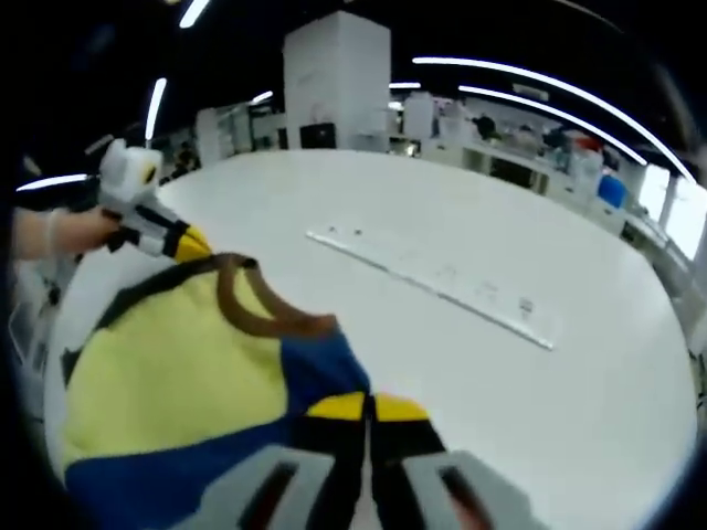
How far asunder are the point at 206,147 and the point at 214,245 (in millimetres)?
5842

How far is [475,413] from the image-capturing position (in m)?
0.116

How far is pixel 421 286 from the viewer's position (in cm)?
20.8

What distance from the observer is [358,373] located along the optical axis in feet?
0.407

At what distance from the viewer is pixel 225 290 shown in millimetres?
182

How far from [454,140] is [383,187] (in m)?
1.848

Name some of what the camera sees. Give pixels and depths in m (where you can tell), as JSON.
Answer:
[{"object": "white pillar", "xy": [337, 77]}, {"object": "blue shoulder", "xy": [320, 381], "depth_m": 0.122}]

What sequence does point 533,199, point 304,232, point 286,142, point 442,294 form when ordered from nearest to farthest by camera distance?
1. point 442,294
2. point 304,232
3. point 533,199
4. point 286,142

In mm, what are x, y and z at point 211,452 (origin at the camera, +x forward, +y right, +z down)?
(81, -84, 92)

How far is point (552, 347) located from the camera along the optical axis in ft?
0.478

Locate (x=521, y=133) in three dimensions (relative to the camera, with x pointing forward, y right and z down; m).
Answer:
(3.583, 3.672, -3.537)

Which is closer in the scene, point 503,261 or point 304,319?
point 304,319

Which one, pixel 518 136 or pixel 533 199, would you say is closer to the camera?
pixel 533 199

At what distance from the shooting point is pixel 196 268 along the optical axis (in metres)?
0.214

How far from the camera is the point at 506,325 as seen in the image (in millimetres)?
169

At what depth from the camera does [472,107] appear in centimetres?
385.8

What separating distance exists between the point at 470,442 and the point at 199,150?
617.9 cm

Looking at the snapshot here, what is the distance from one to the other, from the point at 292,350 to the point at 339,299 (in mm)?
69
